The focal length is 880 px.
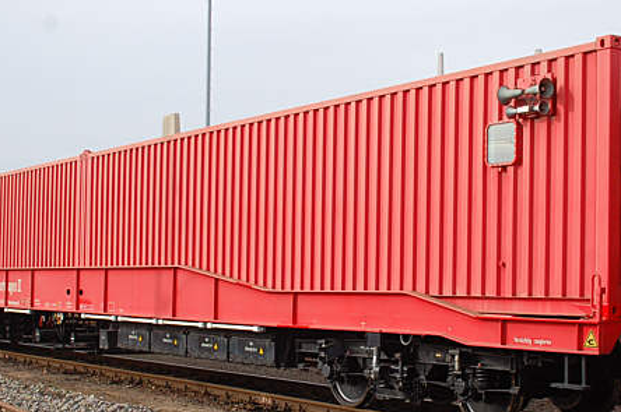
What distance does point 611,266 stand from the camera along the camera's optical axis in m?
7.41

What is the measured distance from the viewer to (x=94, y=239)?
1533 cm

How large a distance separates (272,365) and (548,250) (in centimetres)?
479

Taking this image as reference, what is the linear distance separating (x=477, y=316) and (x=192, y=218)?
5.69 metres

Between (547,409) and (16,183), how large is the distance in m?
11.9

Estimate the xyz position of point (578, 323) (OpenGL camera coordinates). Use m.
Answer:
(2.31, -1.01, -7.47)

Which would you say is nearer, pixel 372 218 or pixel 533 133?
pixel 533 133

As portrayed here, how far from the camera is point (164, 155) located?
13688 millimetres

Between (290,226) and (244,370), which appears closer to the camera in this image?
(290,226)

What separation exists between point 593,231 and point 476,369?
200 centimetres

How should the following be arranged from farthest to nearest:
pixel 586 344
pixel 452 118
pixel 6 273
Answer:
pixel 6 273 > pixel 452 118 > pixel 586 344

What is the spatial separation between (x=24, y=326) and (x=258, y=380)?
7183 mm

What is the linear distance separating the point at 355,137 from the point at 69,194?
778 centimetres

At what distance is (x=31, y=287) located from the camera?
16969mm

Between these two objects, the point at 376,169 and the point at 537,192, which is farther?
the point at 376,169

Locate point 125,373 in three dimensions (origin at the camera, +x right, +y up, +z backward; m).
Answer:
(-2.90, -2.63, -13.59)

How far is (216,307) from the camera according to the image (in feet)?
39.7

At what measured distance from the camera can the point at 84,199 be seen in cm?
1574

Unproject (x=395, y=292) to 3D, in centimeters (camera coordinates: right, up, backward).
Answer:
(91, -93, -938)

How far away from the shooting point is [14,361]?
54.5 ft

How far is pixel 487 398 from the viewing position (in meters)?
8.79

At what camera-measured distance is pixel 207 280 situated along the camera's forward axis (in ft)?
40.4

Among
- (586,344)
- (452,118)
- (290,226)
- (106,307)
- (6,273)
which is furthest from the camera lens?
(6,273)
